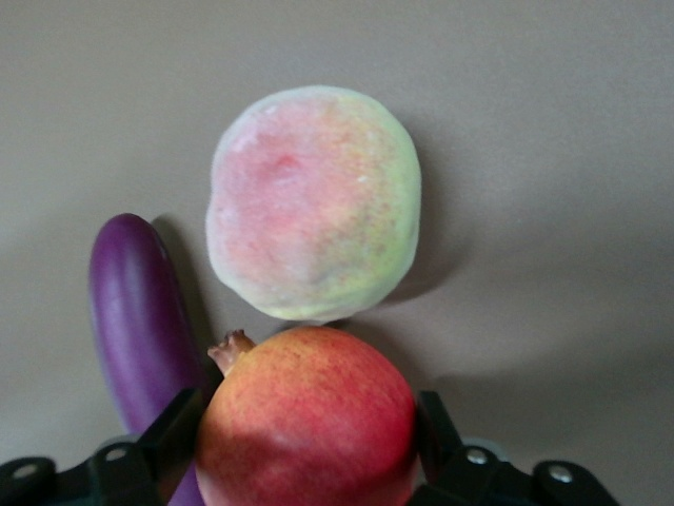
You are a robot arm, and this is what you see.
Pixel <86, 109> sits 21.8 centimetres from the camera.
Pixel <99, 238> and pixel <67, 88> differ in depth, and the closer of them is pixel <99, 238>.
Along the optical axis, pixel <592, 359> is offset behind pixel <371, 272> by 2.9 centimetres.
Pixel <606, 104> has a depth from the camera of 14.5 centimetres.
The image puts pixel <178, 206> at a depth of 20.4 centimetres.
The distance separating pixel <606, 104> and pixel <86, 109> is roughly 24.4 centimetres.
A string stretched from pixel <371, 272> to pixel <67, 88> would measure 21.0 centimetres.
